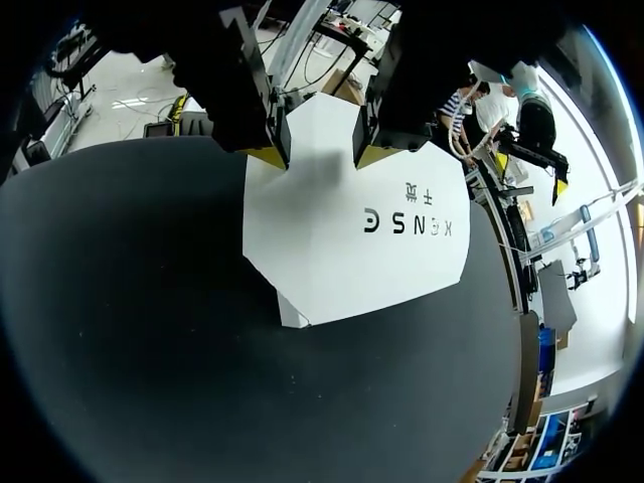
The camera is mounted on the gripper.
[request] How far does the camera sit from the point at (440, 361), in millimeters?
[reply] It's about 206 mm away.
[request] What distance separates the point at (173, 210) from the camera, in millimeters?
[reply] 129 mm, roughly.
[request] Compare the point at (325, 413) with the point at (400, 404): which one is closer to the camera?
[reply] The point at (325, 413) is closer.
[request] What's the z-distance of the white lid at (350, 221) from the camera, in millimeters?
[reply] Looks like 132 mm.
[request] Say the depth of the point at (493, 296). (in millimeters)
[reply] It's about 358 mm away.
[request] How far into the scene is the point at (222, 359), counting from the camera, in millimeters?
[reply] The point at (222, 359) sits about 114 mm away.
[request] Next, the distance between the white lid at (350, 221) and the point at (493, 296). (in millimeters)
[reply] Roughly 468 mm.
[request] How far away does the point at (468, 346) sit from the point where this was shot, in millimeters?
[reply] It's about 247 mm away.
